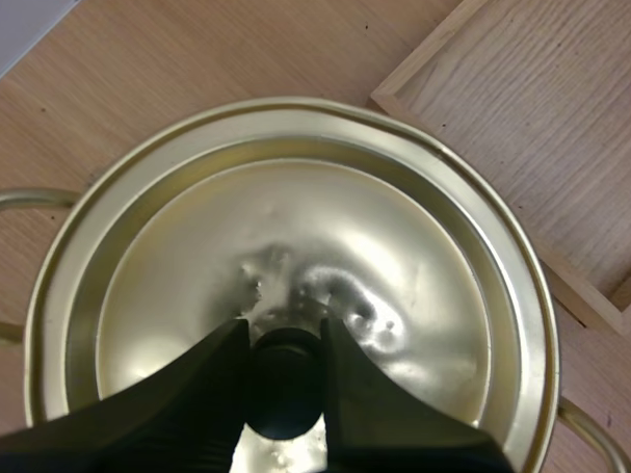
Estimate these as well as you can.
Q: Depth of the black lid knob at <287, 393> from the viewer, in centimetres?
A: ~11.7 centimetres
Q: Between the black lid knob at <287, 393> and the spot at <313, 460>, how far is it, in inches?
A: ~1.4 inches
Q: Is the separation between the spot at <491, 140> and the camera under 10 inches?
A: yes
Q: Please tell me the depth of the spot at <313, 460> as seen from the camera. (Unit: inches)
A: ~5.3 inches
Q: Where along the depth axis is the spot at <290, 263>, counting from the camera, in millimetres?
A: ~140 millimetres
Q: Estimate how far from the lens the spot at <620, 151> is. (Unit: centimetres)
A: ~19.8 centimetres
